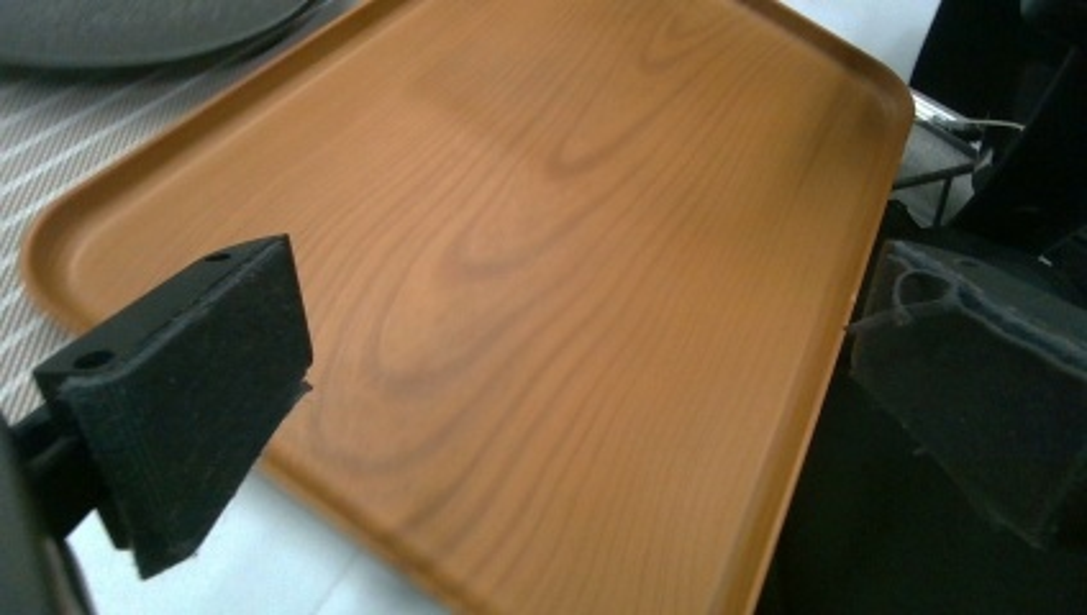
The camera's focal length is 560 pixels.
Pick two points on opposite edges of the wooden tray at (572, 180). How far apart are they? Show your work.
True span ≈ 28.0 cm
Edge pixels: (142, 151), (827, 374)
Apparent span = √((827 − 142)² + (374 − 151)²) = 720 px
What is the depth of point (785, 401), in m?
0.227
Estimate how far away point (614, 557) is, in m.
0.183
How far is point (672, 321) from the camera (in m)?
0.232
